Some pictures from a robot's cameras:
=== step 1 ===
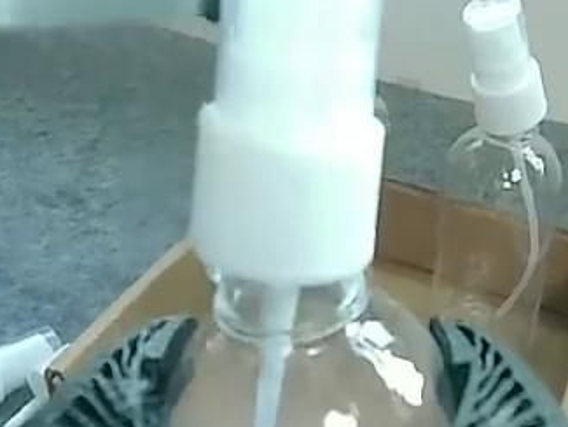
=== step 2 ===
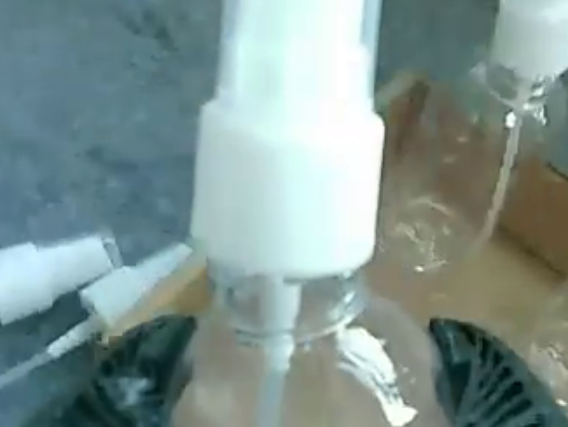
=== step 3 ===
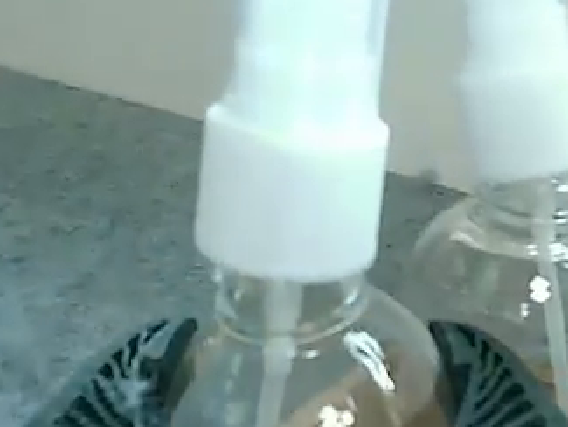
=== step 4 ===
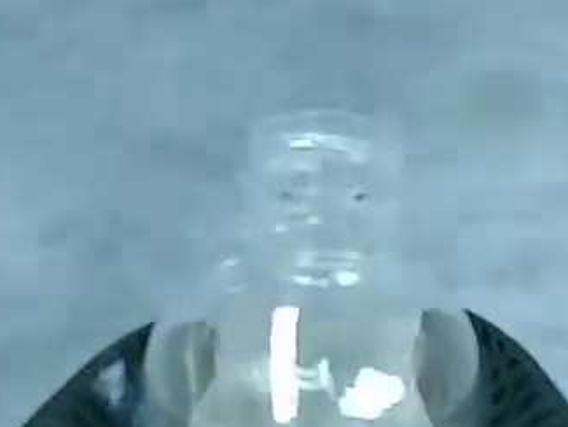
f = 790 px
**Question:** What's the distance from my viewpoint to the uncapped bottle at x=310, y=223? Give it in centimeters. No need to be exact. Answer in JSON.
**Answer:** {"result_cm": 13}

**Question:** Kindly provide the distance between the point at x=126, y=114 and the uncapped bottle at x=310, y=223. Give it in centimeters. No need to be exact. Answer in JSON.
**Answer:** {"result_cm": 3}

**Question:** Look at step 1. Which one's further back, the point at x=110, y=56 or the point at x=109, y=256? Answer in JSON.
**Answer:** {"result": "point at x=110, y=56"}

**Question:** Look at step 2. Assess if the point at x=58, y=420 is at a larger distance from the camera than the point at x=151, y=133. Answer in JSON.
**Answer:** {"result": false}

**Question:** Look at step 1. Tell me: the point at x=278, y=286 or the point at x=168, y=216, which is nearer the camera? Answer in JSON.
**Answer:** {"result": "point at x=278, y=286"}

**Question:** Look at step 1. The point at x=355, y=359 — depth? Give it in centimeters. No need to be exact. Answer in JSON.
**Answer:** {"result_cm": 10}

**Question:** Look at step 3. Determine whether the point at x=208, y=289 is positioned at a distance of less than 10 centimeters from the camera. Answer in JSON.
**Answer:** {"result": false}

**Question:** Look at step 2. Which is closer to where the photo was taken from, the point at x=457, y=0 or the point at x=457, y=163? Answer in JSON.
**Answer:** {"result": "point at x=457, y=163"}

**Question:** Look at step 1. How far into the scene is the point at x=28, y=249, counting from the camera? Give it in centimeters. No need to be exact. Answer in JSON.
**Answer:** {"result_cm": 37}

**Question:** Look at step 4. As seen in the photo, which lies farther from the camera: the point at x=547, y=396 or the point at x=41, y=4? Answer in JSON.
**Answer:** {"result": "point at x=41, y=4"}

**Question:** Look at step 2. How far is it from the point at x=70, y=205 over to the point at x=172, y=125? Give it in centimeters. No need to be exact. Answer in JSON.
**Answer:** {"result_cm": 5}

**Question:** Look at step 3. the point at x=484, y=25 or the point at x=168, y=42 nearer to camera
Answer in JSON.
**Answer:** {"result": "point at x=484, y=25"}

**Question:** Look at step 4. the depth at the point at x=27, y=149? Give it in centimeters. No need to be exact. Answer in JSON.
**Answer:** {"result_cm": 13}

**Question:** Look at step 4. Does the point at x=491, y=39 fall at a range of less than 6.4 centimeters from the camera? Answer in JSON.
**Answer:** {"result": false}

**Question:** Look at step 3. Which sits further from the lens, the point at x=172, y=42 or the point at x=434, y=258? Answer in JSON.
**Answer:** {"result": "point at x=172, y=42"}

